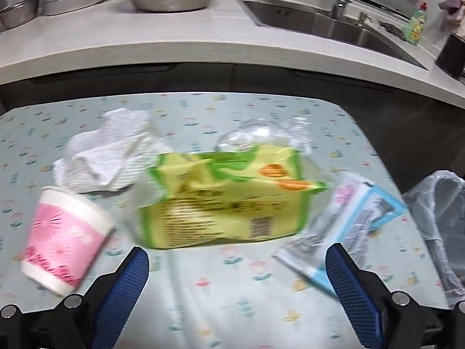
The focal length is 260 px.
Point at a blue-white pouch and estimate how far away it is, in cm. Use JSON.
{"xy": [351, 226], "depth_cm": 20.0}
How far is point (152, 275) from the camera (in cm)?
20.7
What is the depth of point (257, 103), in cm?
39.7
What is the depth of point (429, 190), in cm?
30.1
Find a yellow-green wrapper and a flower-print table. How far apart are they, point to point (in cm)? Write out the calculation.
Yellow-green wrapper: pixel (226, 205), depth: about 22.5 cm
Flower-print table: pixel (217, 323), depth: about 18.7 cm
Offset in the image plane: about 9.6 cm
Depth offset = 22.5 - 18.7 = 3.8 cm
Distance = sqrt(offset in the image plane^2 + depth offset^2) = sqrt(9.6^2 + 3.8^2) = 10.3 cm
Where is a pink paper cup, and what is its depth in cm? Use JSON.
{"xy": [65, 238], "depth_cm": 17.3}
